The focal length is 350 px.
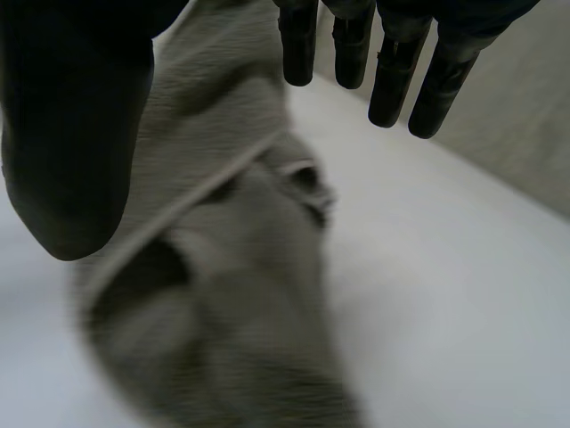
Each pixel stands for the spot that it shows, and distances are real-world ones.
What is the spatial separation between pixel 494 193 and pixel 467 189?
2.73 inches

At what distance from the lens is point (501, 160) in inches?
25.57

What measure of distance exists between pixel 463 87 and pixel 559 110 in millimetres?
165

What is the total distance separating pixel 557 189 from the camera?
23.33 inches

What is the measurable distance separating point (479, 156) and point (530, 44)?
0.660 ft

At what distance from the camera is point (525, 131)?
0.61m

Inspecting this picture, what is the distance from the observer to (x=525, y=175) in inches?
24.61

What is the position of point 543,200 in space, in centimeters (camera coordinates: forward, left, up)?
(60.9, -45.9, 1.9)

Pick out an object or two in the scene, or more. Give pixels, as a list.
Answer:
- white tabletop (446,295)
- towel (240,295)

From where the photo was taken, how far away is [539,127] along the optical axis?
1.963 feet

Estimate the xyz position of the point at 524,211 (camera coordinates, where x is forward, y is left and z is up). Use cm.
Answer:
(56.3, -39.2, -0.1)

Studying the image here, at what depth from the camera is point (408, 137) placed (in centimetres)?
68.7

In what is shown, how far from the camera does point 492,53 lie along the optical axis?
632 millimetres

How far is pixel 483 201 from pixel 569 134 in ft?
0.65

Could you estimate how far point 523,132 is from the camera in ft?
2.03
